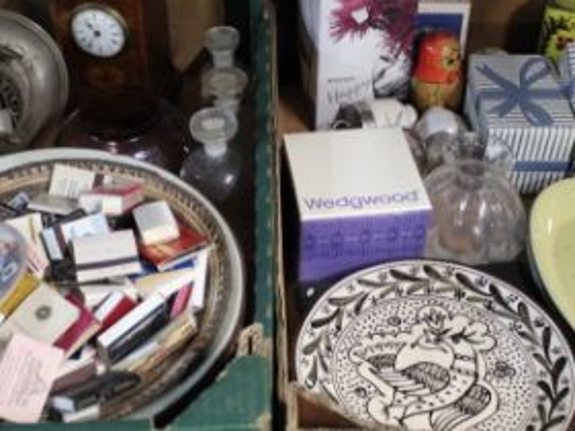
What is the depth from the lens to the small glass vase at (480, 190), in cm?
105.0
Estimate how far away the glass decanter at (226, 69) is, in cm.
108.5
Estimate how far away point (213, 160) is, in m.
1.062
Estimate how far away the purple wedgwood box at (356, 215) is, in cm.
98.8
